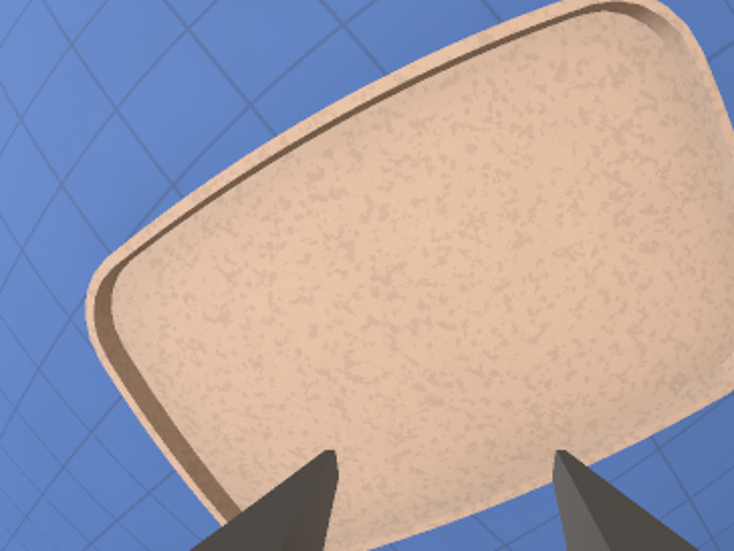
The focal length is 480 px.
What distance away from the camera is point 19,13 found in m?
0.156

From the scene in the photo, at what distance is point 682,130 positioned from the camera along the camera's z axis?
13.2cm

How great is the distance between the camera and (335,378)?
17.0 cm

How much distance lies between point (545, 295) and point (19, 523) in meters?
0.344

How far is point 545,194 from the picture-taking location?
14.5 cm

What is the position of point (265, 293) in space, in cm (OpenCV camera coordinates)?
(-3.6, 0.6, 16.6)

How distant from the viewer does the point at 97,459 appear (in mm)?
203

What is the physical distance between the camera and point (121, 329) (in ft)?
0.584

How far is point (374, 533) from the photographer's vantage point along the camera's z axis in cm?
17.6

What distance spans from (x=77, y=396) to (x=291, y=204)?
14.1 cm

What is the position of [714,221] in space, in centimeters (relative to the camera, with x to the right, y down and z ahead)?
(12.1, -2.2, 13.7)

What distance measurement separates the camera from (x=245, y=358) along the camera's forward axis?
0.567 feet
